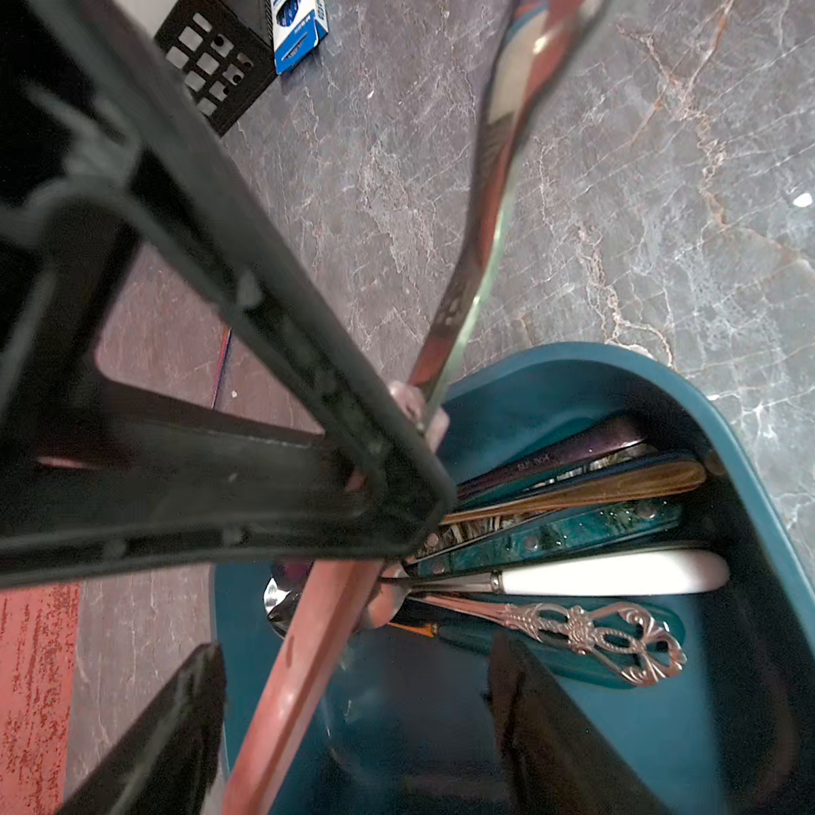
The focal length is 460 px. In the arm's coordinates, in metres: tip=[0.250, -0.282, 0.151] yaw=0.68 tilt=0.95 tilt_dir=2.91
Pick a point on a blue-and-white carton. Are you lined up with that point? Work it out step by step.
Blue-and-white carton: at (301, 31)
Going straight down, the gripper lands at: (359, 664)
Gap right in the picture ≈ -0.155 m
Gap up in the picture ≈ 0.381 m
Picture right, in the arm's axes = (cos(yaw), sin(yaw)) = (cos(0.68), sin(0.68)) = (0.778, 0.629)
Picture up, in the arm's axes = (-sin(yaw), cos(yaw)) = (-0.629, 0.778)
Move = gap right × picture right + gap up × picture up = -0.155 × (0.778, 0.629) + 0.381 × (-0.629, 0.778) = (-0.360, 0.199) m
Goal = tip + move = (0.250, -0.282) + (-0.360, 0.199) = (-0.110, -0.083) m
Length of the move = √((-0.360)² + 0.199²) = 0.411 m
Lined up (within 0.02 m)? 0.411 ≥ 0.02, so no
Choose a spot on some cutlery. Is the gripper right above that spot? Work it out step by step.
Cutlery: at (609, 572)
Going straight down, the gripper lands at: (359, 664)
Gap right in the picture ≈ 0.021 m
Gap up in the picture ≈ 0.009 m
Picture right, in the arm's axes = (cos(yaw), sin(yaw)) = (cos(0.68), sin(0.68)) = (0.778, 0.629)
Picture up, in the arm's axes = (-sin(yaw), cos(yaw)) = (-0.629, 0.778)
Move = gap right × picture right + gap up × picture up = 0.021 × (0.778, 0.629) + 0.009 × (-0.629, 0.778) = (0.011, 0.020) m
Goal = tip + move = (0.250, -0.282) + (0.011, 0.020) = (0.261, -0.262) m
Length of the move = √(0.011² + 0.020²) = 0.023 m
Lined up (within 0.02 m)? 0.023 ≥ 0.02, so no
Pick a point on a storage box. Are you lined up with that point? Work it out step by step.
Storage box: at (545, 394)
Going straight down, the gripper lands at: (359, 664)
Gap right in the picture ≈ 0.009 m
Gap up in the picture ≈ 0.074 m
Picture right, in the arm's axes = (cos(yaw), sin(yaw)) = (cos(0.68), sin(0.68)) = (0.778, 0.629)
Picture up, in the arm's axes = (-sin(yaw), cos(yaw)) = (-0.629, 0.778)
Move = gap right × picture right + gap up × picture up = 0.009 × (0.778, 0.629) + 0.074 × (-0.629, 0.778) = (-0.040, 0.063) m
Goal = tip + move = (0.250, -0.282) + (-0.040, 0.063) = (0.210, -0.219) m
Length of the move = √((-0.040)² + 0.063²) = 0.075 m
Lined up (within 0.02 m)? 0.075 ≥ 0.02, so no
